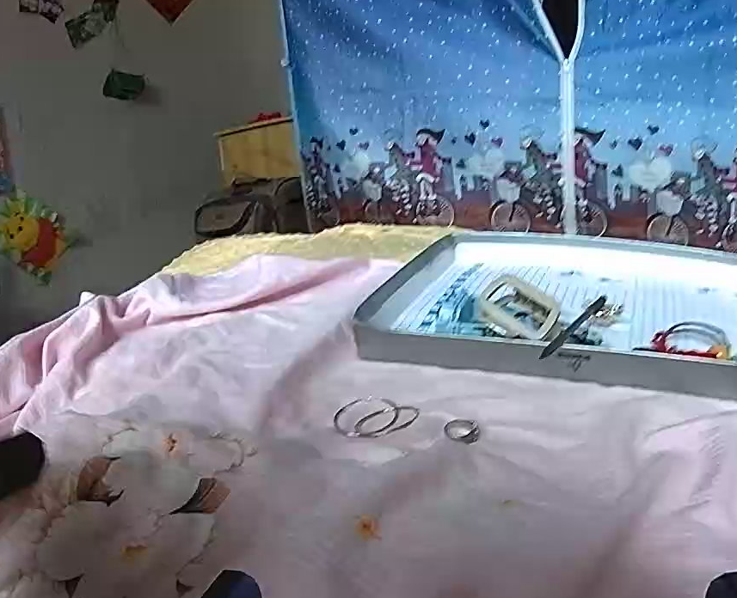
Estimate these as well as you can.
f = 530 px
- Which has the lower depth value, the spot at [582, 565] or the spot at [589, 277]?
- the spot at [582, 565]
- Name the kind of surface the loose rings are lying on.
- A bed with a pink floral sheet
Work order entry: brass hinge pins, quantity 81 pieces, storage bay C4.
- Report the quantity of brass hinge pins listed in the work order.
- The work order lists 81 pieces.
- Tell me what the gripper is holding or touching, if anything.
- The gripper doesn't appear to be holding anything.
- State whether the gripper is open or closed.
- The gripper appears to be open, with its dark tips set wide apart at the edges of the view.
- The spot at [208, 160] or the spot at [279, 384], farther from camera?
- Looks like the spot at [208, 160].
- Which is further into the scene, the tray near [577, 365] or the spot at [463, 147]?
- The farther one is the spot at [463, 147].
